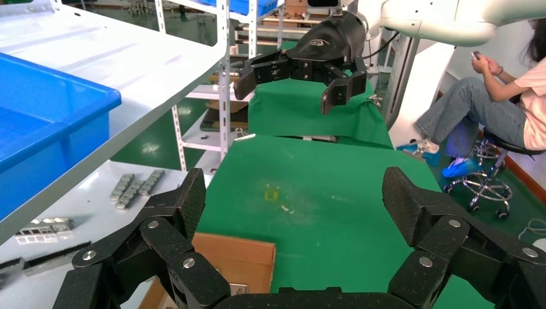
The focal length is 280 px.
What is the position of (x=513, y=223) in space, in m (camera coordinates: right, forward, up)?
(1.653, 1.913, -0.450)

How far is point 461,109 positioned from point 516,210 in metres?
0.960

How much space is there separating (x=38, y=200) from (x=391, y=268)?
55.2 centimetres

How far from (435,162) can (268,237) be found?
2297 millimetres

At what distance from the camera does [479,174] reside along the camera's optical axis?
2.105 m

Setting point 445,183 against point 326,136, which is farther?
point 445,183

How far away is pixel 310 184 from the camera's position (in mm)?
736

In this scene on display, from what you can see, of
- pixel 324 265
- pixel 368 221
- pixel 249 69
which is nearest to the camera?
pixel 249 69

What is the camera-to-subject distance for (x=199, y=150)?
2.287 metres

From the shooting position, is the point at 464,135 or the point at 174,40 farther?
the point at 464,135

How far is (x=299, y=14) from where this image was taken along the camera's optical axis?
3.891 m

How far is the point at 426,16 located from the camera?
522 millimetres

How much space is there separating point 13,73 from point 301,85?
119.3 centimetres

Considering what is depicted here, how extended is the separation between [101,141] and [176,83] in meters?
0.233

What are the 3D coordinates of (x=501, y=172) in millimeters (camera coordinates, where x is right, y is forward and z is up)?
(1974, 2399, -129)

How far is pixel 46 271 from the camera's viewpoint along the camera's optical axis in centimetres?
61.0

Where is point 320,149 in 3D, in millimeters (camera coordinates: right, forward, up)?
(148, 881, 26)

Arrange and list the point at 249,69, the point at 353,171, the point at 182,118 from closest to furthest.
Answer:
the point at 249,69 < the point at 353,171 < the point at 182,118

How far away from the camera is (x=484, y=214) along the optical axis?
77.11 inches

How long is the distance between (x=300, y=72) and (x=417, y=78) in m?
1.648

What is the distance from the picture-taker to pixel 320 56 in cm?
33.9

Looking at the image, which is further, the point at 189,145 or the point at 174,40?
the point at 189,145

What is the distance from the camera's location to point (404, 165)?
82.4 cm
